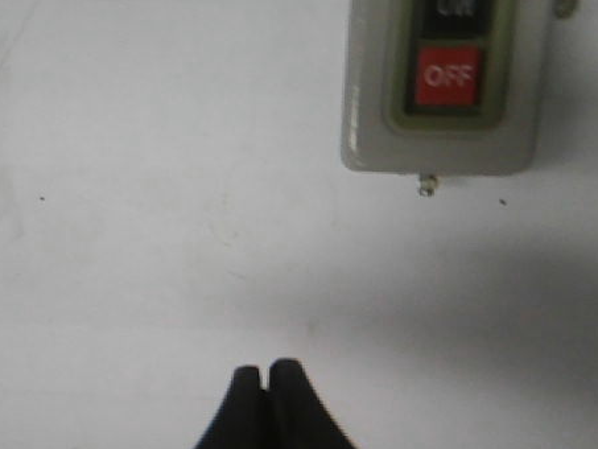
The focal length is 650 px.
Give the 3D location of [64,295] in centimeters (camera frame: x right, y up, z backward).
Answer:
(-9.9, -3.0, -27.0)

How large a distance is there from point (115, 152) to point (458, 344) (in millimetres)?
159

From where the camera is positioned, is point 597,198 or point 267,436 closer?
point 267,436

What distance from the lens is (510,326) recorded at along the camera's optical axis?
26.4 centimetres

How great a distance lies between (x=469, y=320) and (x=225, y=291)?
99 mm

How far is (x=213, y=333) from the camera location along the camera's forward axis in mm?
269

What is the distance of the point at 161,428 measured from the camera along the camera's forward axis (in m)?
0.275

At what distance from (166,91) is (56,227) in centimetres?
7.3

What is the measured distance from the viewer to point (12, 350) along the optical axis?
27.4cm

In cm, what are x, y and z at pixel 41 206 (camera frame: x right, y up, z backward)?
(-10.7, 0.7, -26.6)

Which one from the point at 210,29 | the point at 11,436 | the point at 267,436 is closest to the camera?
the point at 267,436

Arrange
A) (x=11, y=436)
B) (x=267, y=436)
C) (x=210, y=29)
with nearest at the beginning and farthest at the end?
(x=267, y=436)
(x=210, y=29)
(x=11, y=436)

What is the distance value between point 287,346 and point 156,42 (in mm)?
133

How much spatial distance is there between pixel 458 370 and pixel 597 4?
0.148m

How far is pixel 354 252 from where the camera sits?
0.263 m

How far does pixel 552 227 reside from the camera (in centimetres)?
25.9

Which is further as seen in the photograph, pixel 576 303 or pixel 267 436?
pixel 576 303

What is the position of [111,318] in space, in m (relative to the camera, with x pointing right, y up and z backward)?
(-0.079, -0.040, -0.270)

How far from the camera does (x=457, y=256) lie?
262 millimetres

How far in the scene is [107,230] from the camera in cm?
26.6

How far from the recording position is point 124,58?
258 mm
